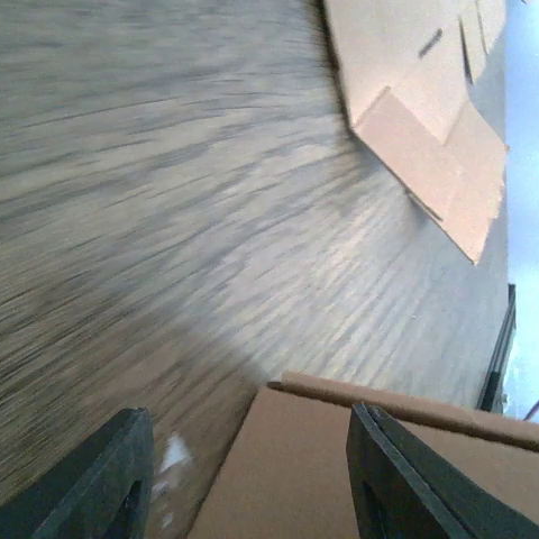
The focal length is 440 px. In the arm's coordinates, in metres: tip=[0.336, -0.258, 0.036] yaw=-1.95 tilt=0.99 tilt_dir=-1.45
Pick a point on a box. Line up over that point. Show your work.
Box: pixel (282, 485)
Spot straight below the gripper: (163, 409)
Offset right in the picture: about 0.023 m
Offset up in the picture: about -0.023 m
Picture right, in the arm's axes = (cos(yaw), sin(yaw)) = (cos(-1.95), sin(-1.95)) = (-0.370, -0.929)
Picture up, in the arm's axes = (-sin(yaw), cos(yaw)) = (0.929, -0.370)
Move = offset right * picture right + offset up * picture up = 0.023 * (-0.370, -0.929) + (-0.023) * (0.929, -0.370) = (-0.030, -0.013) m
Goal = tip + move = (0.336, -0.258) + (-0.030, -0.013) = (0.306, -0.271) m
Length of the move = sqrt((-0.030)^2 + (-0.013)^2) = 0.033 m
Lined up to begin with (within 0.02 m)? 0.033 >= 0.02, so no
